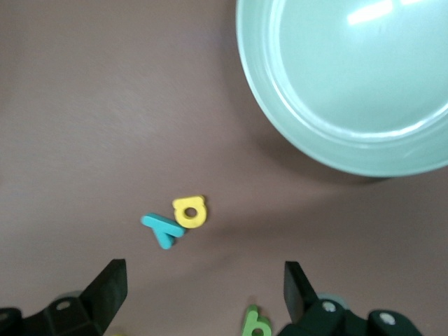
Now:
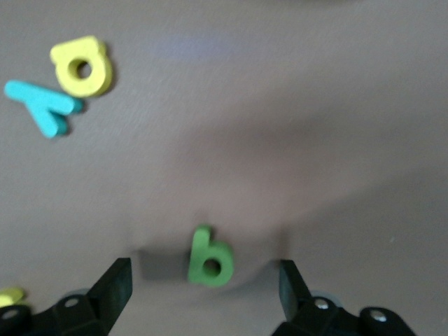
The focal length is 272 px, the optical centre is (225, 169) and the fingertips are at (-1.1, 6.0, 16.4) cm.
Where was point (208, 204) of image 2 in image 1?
[258, 293]
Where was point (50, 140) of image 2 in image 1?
[164, 250]
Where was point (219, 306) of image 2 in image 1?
out of view
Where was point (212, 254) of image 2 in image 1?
[258, 325]
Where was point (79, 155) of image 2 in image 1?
[181, 260]
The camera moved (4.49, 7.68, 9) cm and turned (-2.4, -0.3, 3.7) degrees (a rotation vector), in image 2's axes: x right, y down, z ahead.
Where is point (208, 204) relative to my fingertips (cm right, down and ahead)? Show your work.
Match in image 1: (258, 293)
Lens distortion: small
Without the rotation = (258, 293) rotated by (2.4, 0.3, -3.7) degrees = (266, 277)
Shift in y = 277 − 204 = 73 px
Pixels from centre = 277 − 169 = 108 px
Depth = (focal length × move down − pixels from centre × move ahead) ÷ shift = (272 × 7.68 − 108 × 9) ÷ 73 = (2088.96 − 972) ÷ 73 = 1116.96 ÷ 73 = 15.3 cm
Right of the camera = (x − centre x) × depth ÷ focal length = (208 − 225) × 15.3 ÷ 272 = -1.0 cm
Down from the camera = (y − centre y) × depth ÷ focal length = (204 − 169) × 15.3 ÷ 272 = 2.0 cm
Offset = (right, down, depth) − fingertips = (-1.0, 2.0, 15.3) − (-1.1, 6.0, 16.4) = (0.1, -4.0, -1.1) cm
Between the fingers? no
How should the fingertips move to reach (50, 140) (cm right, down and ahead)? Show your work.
Match in image 1: (164, 250)
Lens distortion: small
Without the rotation = (164, 250) rotated by (2.4, 0.3, -3.7) degrees = (171, 241)
Shift in x = 171 − 50 = 121 px
Pixels from centre = 171 − 225 = -54 px
Depth = (focal length × move right − pixels from centre × move ahead) ÷ shift = (272 × 4.49 − (-54) × 9) ÷ 121 = (1221.28 − (-486)) ÷ 121 = 1707.28 ÷ 121 = 14.1 cm
Right of the camera = (x − centre x) × depth ÷ focal length = (50 − 225) × 14.1 ÷ 272 = -9.1 cm
Down from the camera = (y − centre y) × depth ÷ focal length = (140 − 169) × 14.1 ÷ 272 = -1.5 cm
Offset = (right, down, depth) − fingertips = (-9.1, -1.5, 14.1) − (-1.1, 6.0, 16.4) = (-8.0, -7.5, -2.3) cm
Between the fingers? no
